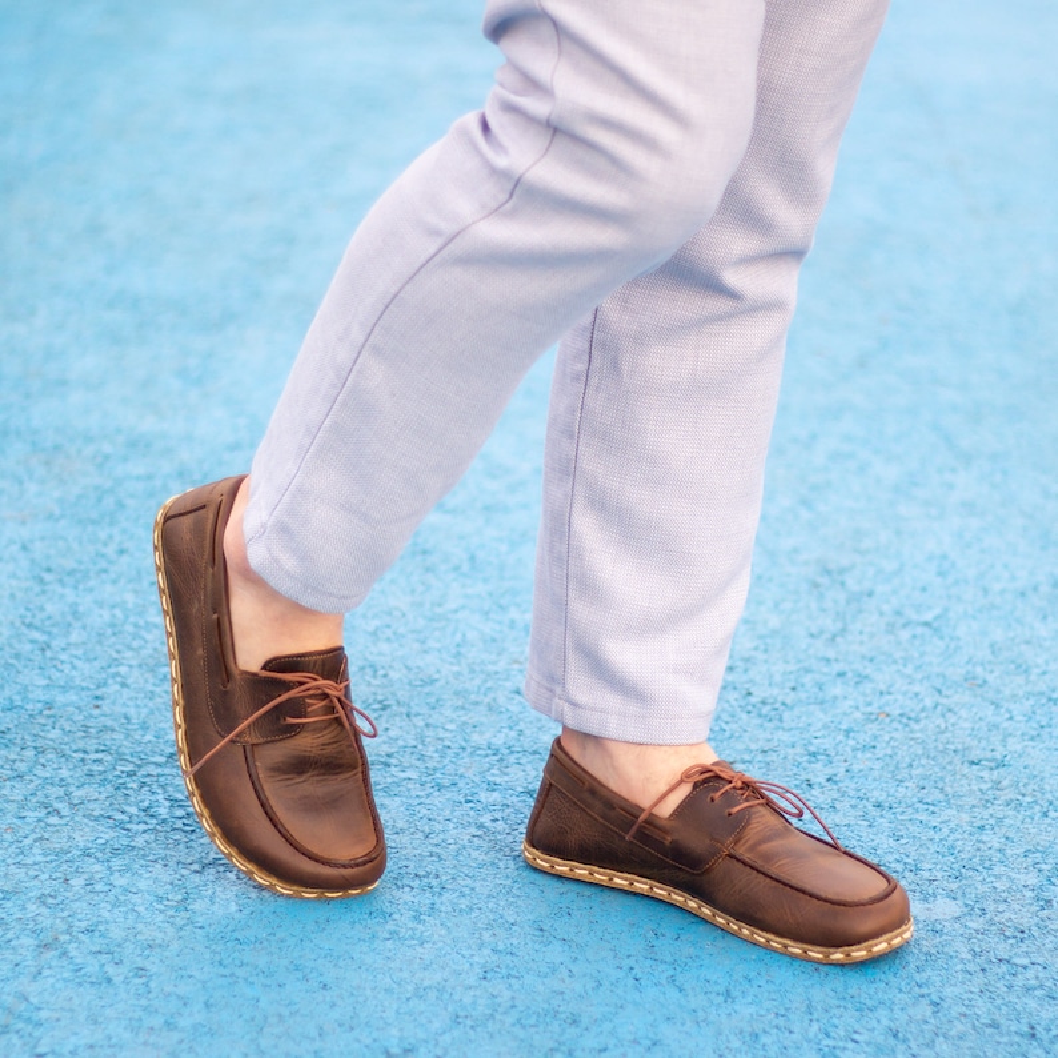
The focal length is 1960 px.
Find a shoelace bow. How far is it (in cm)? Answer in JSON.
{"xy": [745, 792], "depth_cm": 125.5}
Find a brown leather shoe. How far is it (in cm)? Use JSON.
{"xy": [263, 726], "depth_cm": 122.9}
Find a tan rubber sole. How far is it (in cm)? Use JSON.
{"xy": [187, 756], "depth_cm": 124.6}
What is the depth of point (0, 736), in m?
1.353
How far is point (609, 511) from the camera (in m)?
1.218
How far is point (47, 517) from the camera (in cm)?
166.1
